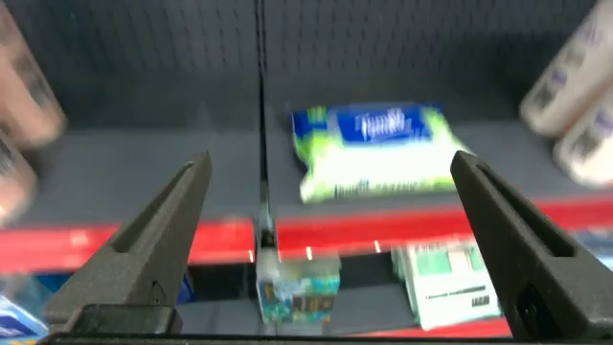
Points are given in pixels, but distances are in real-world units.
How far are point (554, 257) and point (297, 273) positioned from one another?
442 mm

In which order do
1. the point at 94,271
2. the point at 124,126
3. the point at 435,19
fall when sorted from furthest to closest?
the point at 435,19 > the point at 124,126 > the point at 94,271

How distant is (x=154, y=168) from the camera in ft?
1.153

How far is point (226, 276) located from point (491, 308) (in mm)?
585

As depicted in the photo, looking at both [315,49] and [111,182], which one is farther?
[315,49]

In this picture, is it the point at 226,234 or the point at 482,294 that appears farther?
the point at 482,294

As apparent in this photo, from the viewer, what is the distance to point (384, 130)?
1.104 ft

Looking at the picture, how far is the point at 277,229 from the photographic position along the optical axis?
31.2 centimetres

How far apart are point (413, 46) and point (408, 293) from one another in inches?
19.82

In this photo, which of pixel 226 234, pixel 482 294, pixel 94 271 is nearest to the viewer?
pixel 94 271

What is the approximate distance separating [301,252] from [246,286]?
417 millimetres

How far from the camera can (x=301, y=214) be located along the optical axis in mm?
318

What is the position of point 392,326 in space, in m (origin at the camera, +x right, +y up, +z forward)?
(0.173, -0.321, 0.651)

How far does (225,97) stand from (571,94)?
17.59 inches

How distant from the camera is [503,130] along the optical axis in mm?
435

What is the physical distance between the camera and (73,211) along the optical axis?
305 mm

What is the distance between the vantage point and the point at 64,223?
29.6cm

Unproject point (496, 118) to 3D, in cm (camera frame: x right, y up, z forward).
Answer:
(27.0, 7.5, 45.4)

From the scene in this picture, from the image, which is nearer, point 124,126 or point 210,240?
point 210,240

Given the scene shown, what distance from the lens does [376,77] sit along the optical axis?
1.699ft

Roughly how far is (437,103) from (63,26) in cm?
55.2

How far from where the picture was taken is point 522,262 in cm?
8.4

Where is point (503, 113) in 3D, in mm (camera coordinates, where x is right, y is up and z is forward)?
(286, 84, 464)
